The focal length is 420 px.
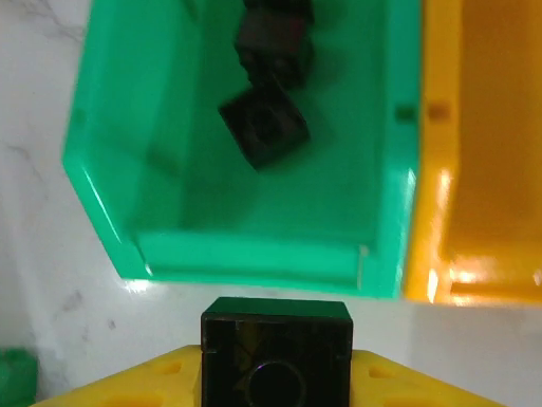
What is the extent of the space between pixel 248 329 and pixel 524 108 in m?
0.174

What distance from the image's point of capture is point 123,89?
0.540 ft

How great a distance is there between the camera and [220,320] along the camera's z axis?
0.088 meters

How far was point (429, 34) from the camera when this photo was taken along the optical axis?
5.00 inches

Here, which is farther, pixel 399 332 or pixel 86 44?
pixel 399 332

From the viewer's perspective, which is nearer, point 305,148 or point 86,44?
point 86,44

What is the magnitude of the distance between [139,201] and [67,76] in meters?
0.121

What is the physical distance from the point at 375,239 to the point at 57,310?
0.175 m

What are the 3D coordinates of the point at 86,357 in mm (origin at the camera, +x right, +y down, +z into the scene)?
(-95, 80, 211)

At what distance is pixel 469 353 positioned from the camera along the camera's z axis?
178 mm

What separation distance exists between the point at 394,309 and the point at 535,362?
0.061m

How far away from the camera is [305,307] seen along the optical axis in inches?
3.68

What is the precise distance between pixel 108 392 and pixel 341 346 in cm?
4.5

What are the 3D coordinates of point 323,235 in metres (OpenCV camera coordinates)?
(0.025, 0.015, 0.198)

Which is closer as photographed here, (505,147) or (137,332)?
(505,147)

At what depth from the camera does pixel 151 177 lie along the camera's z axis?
0.188 meters

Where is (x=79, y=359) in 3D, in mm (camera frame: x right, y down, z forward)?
(-99, 81, 212)

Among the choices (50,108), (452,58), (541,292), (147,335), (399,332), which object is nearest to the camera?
(452,58)

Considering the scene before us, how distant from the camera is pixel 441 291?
0.150 metres

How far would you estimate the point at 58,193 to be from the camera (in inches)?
9.21

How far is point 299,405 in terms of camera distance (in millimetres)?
84

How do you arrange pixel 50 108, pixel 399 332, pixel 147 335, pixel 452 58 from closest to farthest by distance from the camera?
pixel 452 58
pixel 399 332
pixel 147 335
pixel 50 108

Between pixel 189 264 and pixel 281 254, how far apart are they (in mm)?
41
